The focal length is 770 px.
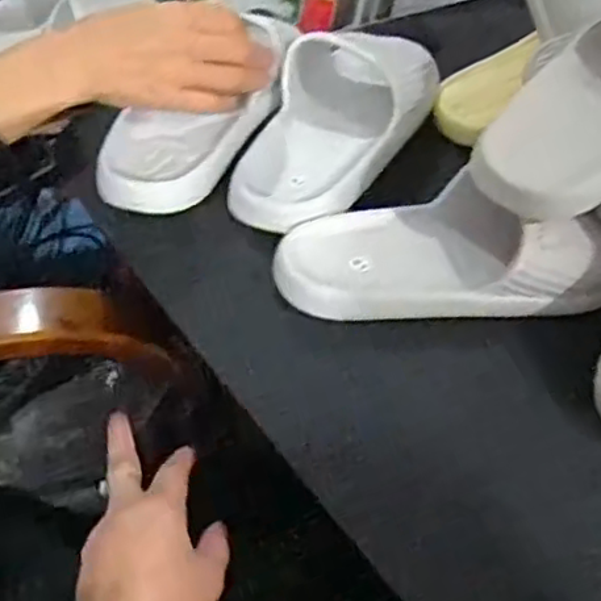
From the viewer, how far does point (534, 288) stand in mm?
478

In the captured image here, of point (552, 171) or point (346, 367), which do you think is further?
point (346, 367)

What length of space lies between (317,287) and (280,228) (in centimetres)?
5.6

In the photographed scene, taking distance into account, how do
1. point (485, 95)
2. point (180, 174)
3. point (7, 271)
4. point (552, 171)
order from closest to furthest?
point (552, 171), point (180, 174), point (485, 95), point (7, 271)

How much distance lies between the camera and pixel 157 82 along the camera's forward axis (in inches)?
20.66

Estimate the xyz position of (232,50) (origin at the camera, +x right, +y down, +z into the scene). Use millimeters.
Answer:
(-48, -175, 538)

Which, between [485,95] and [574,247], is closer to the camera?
[574,247]

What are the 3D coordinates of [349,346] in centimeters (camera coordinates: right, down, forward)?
(3.5, 3.3, 55.7)

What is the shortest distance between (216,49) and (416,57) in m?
0.17

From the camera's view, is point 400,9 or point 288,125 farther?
point 400,9

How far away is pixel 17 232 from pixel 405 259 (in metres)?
0.50

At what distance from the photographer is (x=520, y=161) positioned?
468 millimetres

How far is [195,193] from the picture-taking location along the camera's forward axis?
0.54 meters

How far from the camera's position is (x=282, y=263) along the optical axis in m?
0.48

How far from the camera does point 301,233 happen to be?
492mm

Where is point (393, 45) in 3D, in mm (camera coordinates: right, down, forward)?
(73, -199, 601)

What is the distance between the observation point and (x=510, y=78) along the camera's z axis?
589mm

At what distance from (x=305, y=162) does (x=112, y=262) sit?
399mm

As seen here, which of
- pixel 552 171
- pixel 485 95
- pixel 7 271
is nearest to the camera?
pixel 552 171

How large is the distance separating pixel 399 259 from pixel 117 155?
0.21 meters

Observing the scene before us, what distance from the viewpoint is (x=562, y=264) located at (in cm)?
48.0

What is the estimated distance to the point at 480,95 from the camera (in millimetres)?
607

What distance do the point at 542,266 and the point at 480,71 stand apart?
21.1 cm
